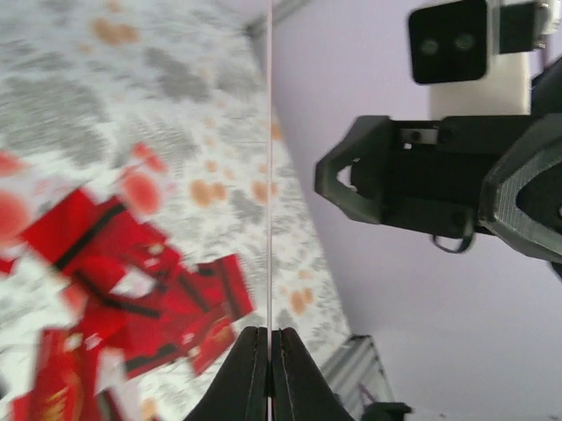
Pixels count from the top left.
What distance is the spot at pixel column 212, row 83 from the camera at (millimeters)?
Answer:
633 millimeters.
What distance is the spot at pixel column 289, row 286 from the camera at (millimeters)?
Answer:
633 millimeters.
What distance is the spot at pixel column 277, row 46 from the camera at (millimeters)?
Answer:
844 millimeters.
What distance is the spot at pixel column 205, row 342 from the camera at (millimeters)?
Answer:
446 millimeters.
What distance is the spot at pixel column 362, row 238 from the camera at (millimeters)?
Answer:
794 millimeters.
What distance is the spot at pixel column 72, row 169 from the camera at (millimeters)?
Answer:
374 millimeters.
